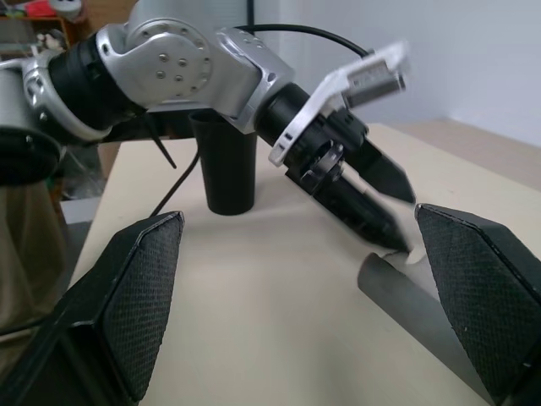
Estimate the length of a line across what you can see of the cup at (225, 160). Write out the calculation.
Physical size ≈ 6.1 cm
Edges: (201, 166), (255, 154)
Size in the image = √((255 - 201)² + (166 - 154)²) = 55 px
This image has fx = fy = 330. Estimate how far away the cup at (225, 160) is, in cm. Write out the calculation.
Depth = focal length · physical size / size in the image = 330 · 6.1 / 55 = 36.6 cm
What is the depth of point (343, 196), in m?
0.24
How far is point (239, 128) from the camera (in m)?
0.26
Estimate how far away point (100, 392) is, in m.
0.06
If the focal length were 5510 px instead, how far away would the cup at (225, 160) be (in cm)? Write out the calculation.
Depth = focal length · physical size / size in the image = 5510 · 6.1 / 55 = 611.1 cm
